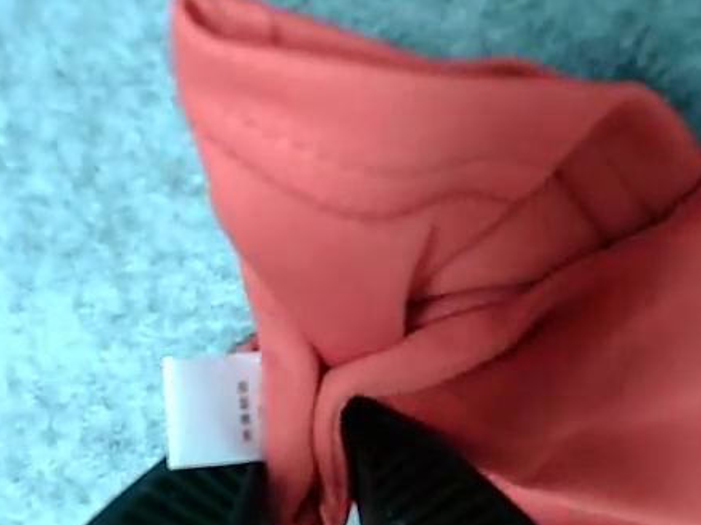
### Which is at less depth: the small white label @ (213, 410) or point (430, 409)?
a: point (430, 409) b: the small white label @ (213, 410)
b

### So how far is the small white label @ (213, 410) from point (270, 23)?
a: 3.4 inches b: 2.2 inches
b

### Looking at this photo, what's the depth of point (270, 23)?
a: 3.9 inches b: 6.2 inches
a

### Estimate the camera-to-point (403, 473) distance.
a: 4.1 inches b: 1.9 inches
a

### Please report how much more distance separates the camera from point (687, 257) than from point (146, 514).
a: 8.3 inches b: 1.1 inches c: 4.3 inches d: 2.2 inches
b

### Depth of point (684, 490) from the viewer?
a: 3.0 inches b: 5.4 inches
b

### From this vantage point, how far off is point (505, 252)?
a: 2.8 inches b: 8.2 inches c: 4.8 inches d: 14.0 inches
c

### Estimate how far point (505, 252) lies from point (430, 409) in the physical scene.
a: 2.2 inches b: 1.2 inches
b

